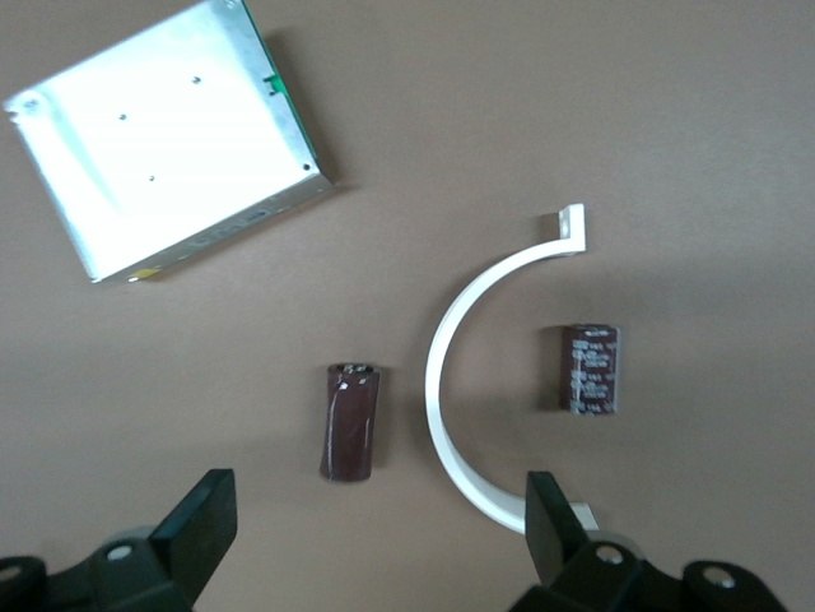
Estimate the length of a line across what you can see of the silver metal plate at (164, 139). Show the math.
True size: about 13.1 cm
Opposite edges: (53, 200), (285, 85)
Size in pixels = sqrt((285 - 53)^2 + (200 - 85)^2) = 259 px
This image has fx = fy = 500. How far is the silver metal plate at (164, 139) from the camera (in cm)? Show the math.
Distance from the camera = focal length * true size / size in pixels = 500 * 13.1 / 259 = 25.3 cm
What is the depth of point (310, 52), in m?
0.277
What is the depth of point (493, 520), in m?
0.295
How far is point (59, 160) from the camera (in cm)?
24.6
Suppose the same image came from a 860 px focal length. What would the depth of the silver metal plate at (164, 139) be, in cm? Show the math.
Distance from the camera = focal length * true size / size in pixels = 860 * 13.1 / 259 = 43.5 cm
